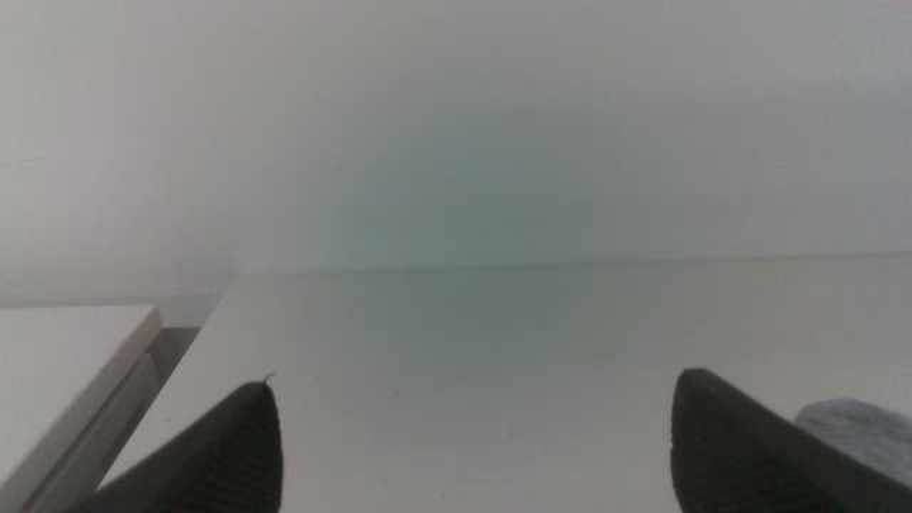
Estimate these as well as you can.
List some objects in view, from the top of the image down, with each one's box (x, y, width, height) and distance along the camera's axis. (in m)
- white drawer unit: [0, 305, 161, 208]; 0.490 m
- gray cloth: [795, 399, 117, 88]; 0.389 m

